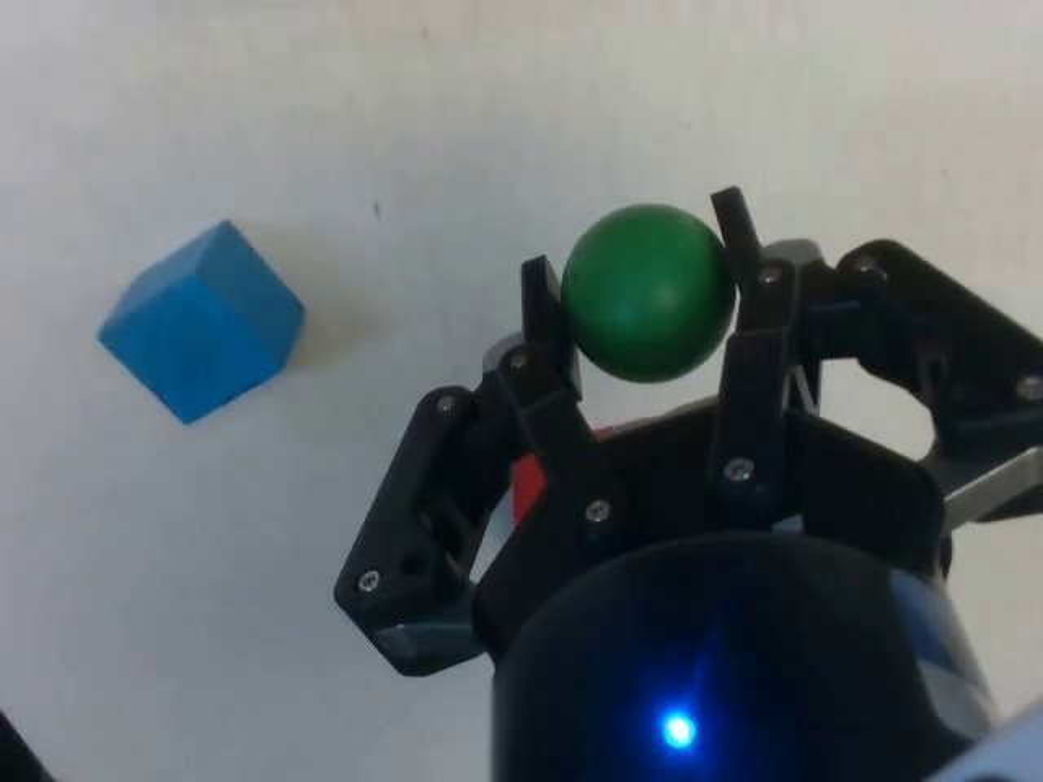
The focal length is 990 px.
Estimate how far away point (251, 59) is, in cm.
36.0
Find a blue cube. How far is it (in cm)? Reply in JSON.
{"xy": [204, 326], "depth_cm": 36.5}
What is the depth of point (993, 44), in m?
0.360
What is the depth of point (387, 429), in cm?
45.4
